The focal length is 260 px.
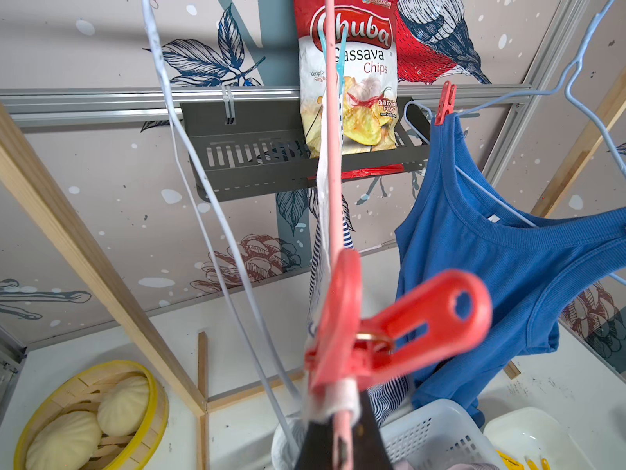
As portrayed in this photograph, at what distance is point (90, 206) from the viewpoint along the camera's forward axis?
48.7 centimetres

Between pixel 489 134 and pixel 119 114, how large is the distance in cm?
85.2

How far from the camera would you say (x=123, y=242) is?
0.547m

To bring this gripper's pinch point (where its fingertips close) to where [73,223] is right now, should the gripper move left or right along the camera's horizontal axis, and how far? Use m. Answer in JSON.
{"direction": "left", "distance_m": 0.191}

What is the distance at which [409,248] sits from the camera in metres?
0.441

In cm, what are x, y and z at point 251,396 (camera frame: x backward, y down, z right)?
(-49.7, 27.5, -10.9)

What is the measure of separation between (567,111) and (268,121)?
0.698 metres

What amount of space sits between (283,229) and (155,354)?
0.400 m

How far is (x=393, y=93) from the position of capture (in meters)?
0.423

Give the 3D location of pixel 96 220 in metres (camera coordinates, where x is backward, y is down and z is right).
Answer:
(-0.505, -0.025, -0.381)

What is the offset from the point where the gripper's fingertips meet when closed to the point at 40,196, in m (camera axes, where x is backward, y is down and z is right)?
(-0.095, -0.073, -0.188)

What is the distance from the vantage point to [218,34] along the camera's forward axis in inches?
15.95

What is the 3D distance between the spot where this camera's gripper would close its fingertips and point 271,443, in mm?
450

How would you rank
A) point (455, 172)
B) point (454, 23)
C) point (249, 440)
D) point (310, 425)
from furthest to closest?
point (454, 23) > point (249, 440) > point (455, 172) > point (310, 425)

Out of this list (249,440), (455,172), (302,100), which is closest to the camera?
(455,172)

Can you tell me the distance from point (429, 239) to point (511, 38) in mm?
509

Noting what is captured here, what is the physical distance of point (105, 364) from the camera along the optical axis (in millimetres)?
479

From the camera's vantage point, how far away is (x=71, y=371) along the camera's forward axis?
52.9cm

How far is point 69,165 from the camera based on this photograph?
0.441m

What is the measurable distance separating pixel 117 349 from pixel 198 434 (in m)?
0.250

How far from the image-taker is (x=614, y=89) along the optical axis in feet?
0.959

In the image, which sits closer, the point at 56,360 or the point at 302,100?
the point at 302,100

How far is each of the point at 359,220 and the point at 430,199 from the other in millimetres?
380

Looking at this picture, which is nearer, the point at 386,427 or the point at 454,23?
the point at 386,427

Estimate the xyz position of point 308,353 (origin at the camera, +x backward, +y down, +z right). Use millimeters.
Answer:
(-87, 36, -1)

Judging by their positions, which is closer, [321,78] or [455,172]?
[455,172]

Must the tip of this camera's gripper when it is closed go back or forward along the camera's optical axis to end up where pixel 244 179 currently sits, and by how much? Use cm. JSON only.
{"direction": "forward", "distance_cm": 26.3}
